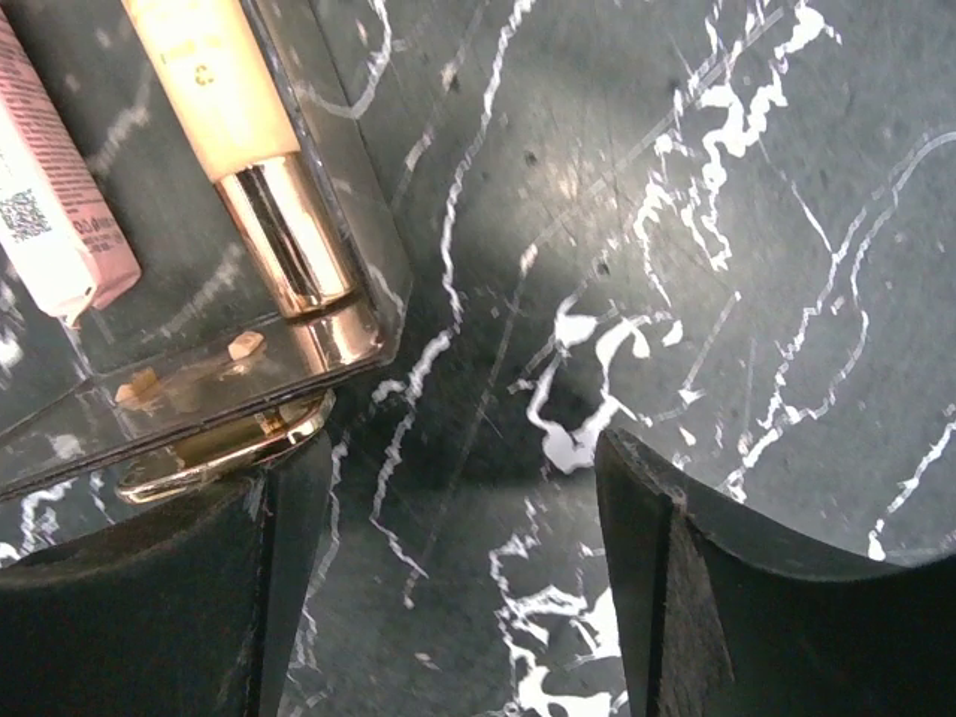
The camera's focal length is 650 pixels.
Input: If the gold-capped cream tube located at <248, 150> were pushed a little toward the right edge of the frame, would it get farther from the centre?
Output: no
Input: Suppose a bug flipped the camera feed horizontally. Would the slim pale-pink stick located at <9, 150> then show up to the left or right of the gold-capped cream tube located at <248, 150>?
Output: right
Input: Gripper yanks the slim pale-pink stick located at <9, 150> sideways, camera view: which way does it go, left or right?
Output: right
